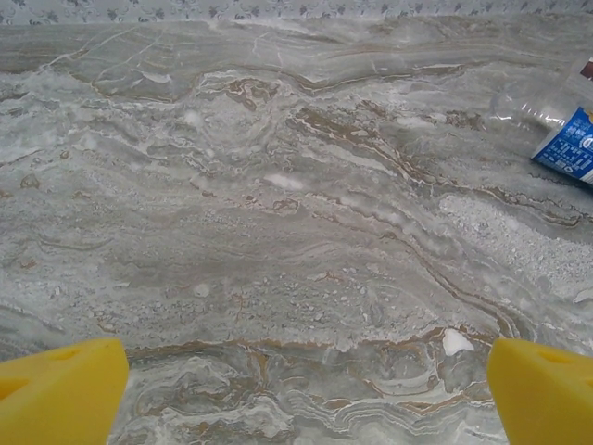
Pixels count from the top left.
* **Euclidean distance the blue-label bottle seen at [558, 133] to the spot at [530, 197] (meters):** 0.059
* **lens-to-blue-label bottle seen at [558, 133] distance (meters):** 0.308
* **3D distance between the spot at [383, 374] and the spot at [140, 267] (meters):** 0.180
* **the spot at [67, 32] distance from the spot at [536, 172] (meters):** 0.506
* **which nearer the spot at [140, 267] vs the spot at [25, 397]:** spot at [25, 397]
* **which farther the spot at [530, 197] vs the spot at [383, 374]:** spot at [530, 197]
